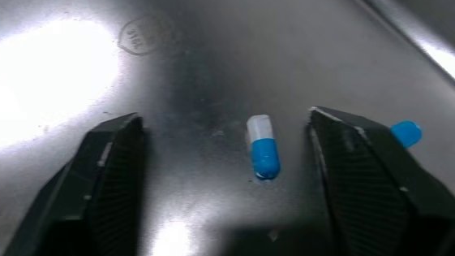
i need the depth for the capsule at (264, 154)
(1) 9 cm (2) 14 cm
(1) 9 cm
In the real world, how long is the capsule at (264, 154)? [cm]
2 cm.
